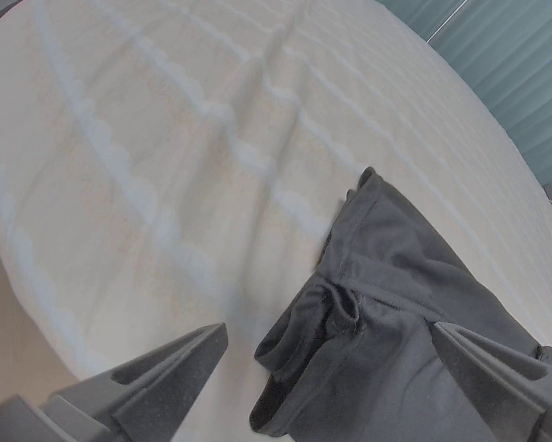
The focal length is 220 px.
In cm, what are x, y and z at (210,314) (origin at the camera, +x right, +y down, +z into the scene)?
(-3.4, 4.7, 10.9)

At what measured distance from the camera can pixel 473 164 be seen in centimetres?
30.7

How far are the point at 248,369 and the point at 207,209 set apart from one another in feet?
0.291

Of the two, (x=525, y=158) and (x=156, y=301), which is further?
(x=525, y=158)

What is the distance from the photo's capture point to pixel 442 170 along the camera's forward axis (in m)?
0.248

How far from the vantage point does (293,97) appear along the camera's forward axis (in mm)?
196

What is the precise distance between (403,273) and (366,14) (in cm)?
80.3

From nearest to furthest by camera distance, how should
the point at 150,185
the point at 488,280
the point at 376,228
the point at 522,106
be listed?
the point at 150,185
the point at 376,228
the point at 488,280
the point at 522,106

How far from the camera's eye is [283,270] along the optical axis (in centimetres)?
13.3

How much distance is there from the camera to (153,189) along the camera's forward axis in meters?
0.124

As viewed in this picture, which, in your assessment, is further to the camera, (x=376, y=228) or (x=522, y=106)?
(x=522, y=106)

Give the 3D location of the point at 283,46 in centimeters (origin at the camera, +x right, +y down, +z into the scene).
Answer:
(-0.1, -21.0, 23.2)

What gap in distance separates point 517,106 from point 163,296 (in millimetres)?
1780

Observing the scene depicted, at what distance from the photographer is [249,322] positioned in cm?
11.4

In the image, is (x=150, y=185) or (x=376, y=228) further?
(x=376, y=228)

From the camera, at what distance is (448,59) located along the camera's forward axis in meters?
0.908

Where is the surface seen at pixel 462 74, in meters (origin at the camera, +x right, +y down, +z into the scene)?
(1.087, -0.927, 0.900)

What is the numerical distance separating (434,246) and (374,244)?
0.072 metres

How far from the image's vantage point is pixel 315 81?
22.4 cm

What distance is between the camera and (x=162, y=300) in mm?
105

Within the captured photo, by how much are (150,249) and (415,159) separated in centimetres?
27.6

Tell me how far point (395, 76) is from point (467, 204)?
0.869 feet

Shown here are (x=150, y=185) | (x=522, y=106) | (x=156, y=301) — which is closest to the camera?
(x=156, y=301)
